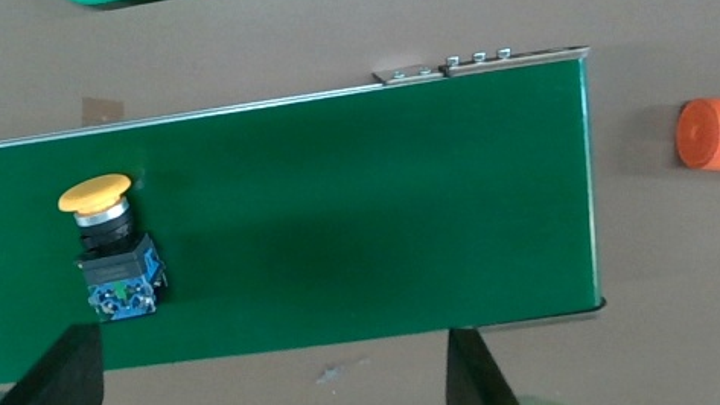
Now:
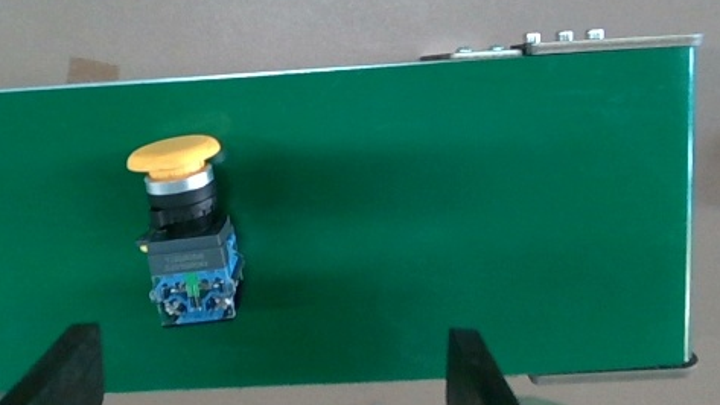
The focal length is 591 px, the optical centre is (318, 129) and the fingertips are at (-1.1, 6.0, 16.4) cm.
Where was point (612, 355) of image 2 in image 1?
[532, 306]
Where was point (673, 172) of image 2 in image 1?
[572, 161]
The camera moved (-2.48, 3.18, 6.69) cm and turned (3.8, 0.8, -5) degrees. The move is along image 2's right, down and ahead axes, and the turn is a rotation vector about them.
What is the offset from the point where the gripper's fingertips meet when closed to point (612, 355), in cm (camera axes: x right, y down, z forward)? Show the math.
Same point in image 1: (532, 306)
Lens distortion: small
With the camera's turn undone = (532, 306) rotated by (-3.8, -0.8, 5) degrees = (509, 367)
Parallax in x = 509 − 612 = -103 px
Pixels from centre = 509 − 318 = 191 px
Depth = (focal length × move right − pixels from centre × move ahead) / parallax = (591 × (-2.48) − 191 × 6.69) / (-103) = (-1465.68 − 1277.79) / (-103) = -2743.47 / (-103) = 26.6 cm
Right of the camera = (x − centre x) × depth / focal length = (612 − 318) × 26.6 / 591 = 13.2 cm
Down from the camera = (y − centre y) × depth / focal length = (355 − 129) × 26.6 / 591 = 10.2 cm
Offset = (right, down, depth) − fingertips = (13.2, 10.2, 26.6) − (-1.1, 6.0, 16.4) = (14.3, 4.2, 10.2) cm
Would the fingertips close on that exact spot? no
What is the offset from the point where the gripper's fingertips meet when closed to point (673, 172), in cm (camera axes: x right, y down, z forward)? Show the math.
Same point in image 1: (572, 161)
Lens distortion: small
With the camera's turn undone = (572, 161) rotated by (-3.8, -0.8, 5) degrees = (559, 222)
Parallax in x = 559 − 673 = -114 px
Pixels from centre = 559 − 318 = 241 px
Depth = (focal length × move right − pixels from centre × move ahead) / parallax = (591 × (-2.48) − 241 × 6.69) / (-114) = (-1465.68 − 1612.29) / (-114) = -3077.97 / (-114) = 27.0 cm
Right of the camera ≈ 16.4 cm
Down from the camera ≈ 2.0 cm
Offset = (right, down, depth) − fingertips = (16.4, 2.0, 27.0) − (-1.1, 6.0, 16.4) = (17.5, -4.0, 10.6) cm
Would the fingertips close on that exact spot? no
